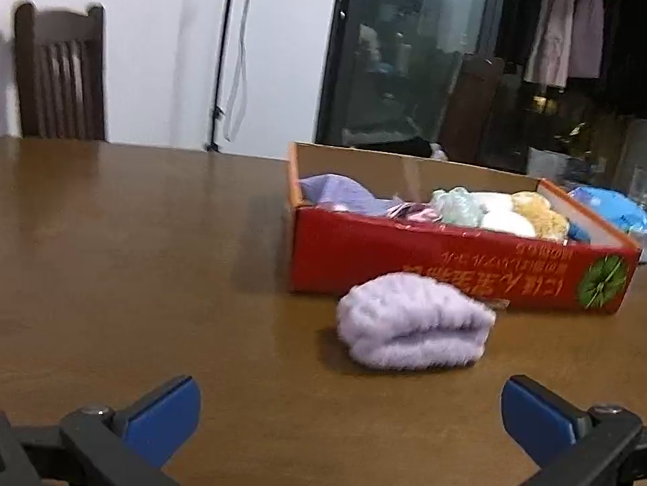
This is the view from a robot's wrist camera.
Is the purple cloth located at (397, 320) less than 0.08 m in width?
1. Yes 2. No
1
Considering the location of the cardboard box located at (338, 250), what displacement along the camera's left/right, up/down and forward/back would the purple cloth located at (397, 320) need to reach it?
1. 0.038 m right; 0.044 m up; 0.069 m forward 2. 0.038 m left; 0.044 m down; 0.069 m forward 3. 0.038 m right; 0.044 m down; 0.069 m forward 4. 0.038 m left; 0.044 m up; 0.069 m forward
4
